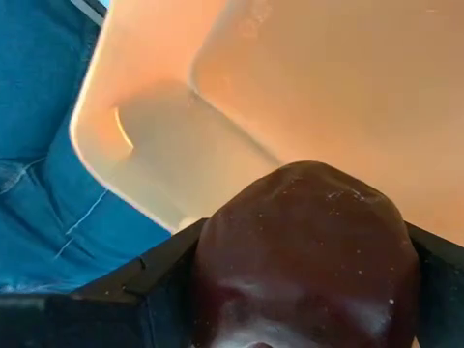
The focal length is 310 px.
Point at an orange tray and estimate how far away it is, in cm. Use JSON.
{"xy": [361, 87], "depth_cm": 13.4}
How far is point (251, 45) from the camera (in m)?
0.140
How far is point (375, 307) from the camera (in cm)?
6.6
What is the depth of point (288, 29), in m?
0.130
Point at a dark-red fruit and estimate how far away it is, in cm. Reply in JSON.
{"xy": [304, 261], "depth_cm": 6.9}
